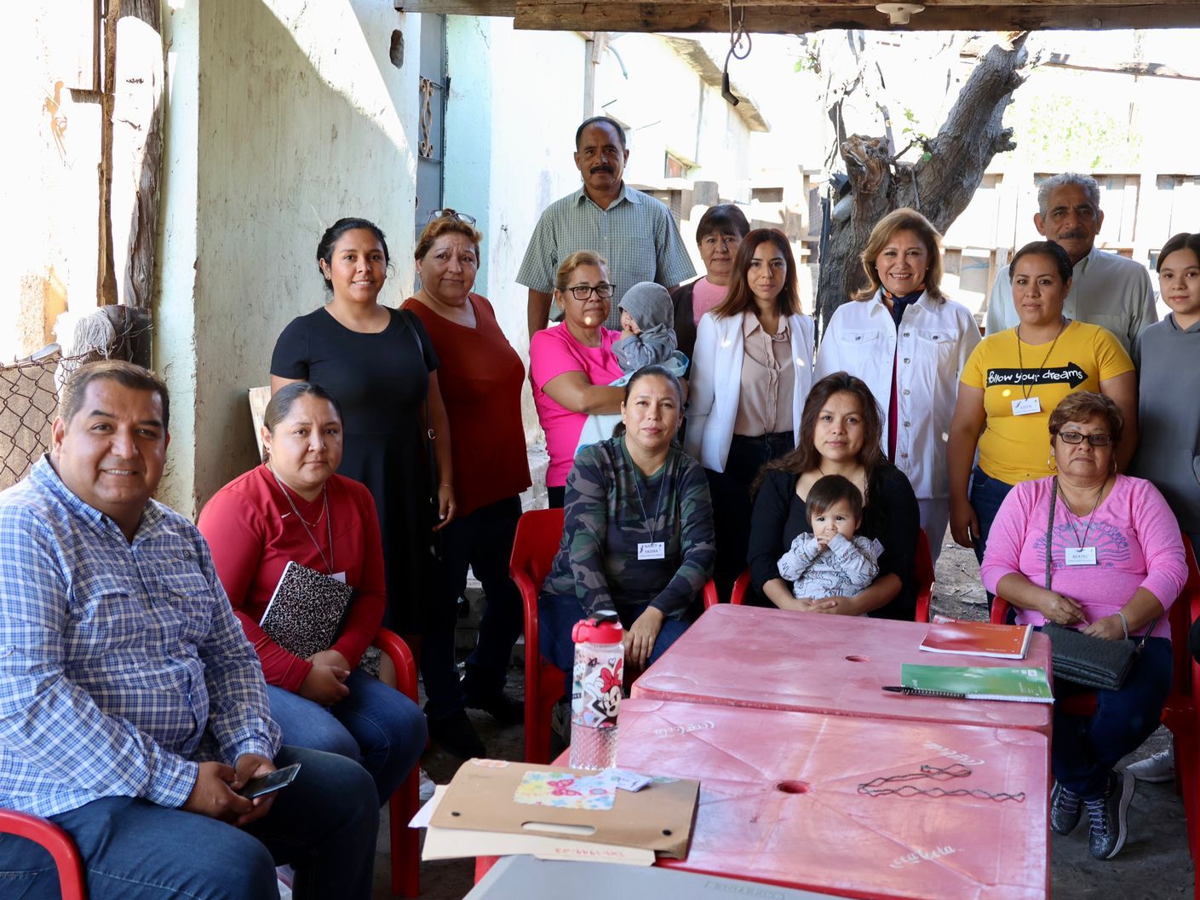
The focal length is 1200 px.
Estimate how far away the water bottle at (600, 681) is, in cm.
283.6
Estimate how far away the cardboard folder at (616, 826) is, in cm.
172.2
